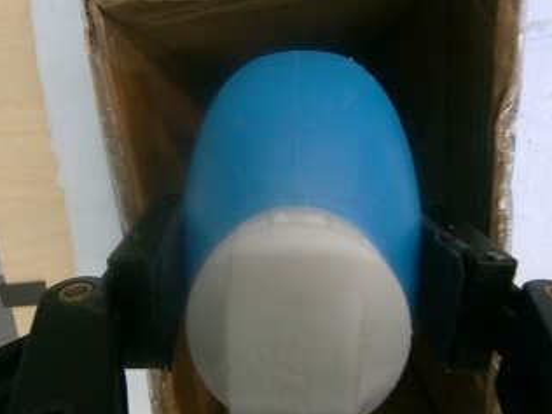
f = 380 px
Say which is nearer to the lens: the blue bottle at (303, 173) or point (131, 58).
The nearer one is the blue bottle at (303, 173).
Which one is less deep in the scene, point (304, 301) or point (105, 23)?
It looks like point (304, 301) is nearer.
What is the depth value of point (142, 152)? I need it in meters.
0.109 m, roughly.
Which sits in front relative to the camera, point (84, 89) or point (491, 317)?
It's point (491, 317).
I want to know how far point (257, 27) is from the camera. I need it in meters.
It's roughly 0.128 m from the lens.
Find the distance between the blue bottle at (303, 173) and point (105, 23). I need it in meters.
Looks like 0.066 m.
What is the distance between point (142, 152) and point (131, 58), measured point to point? I need it in meters.
Around 0.027 m, point to point.
